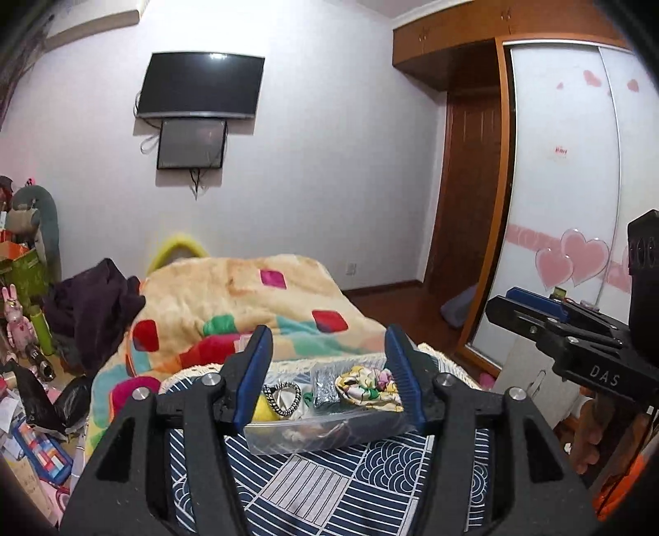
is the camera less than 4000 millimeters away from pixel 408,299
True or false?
True
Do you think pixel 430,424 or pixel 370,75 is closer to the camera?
Pixel 430,424
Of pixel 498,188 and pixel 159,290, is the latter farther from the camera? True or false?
False
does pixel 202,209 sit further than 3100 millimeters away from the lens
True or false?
False
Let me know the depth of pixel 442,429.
60 millimeters
